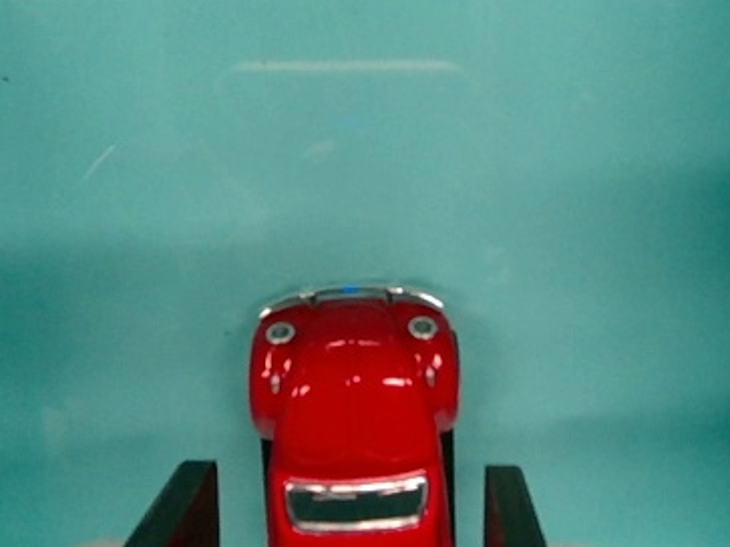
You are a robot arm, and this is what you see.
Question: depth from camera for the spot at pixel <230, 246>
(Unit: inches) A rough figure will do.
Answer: 7 inches

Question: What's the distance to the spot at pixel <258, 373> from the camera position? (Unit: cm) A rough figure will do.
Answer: 17 centimetres

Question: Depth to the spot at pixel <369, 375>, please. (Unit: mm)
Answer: 163 millimetres

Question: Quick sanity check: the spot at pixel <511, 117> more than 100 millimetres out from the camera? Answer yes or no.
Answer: Yes

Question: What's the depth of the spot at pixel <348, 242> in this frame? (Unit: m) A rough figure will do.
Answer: 0.18 metres

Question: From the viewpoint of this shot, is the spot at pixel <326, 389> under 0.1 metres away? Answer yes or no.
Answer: No

